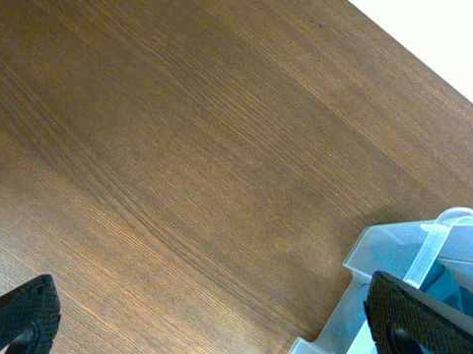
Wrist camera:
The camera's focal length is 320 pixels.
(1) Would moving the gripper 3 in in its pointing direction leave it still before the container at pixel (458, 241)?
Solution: Yes.
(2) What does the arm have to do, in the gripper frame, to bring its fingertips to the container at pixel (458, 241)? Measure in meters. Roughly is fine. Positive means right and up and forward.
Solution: (0.24, -0.13, 0.19)
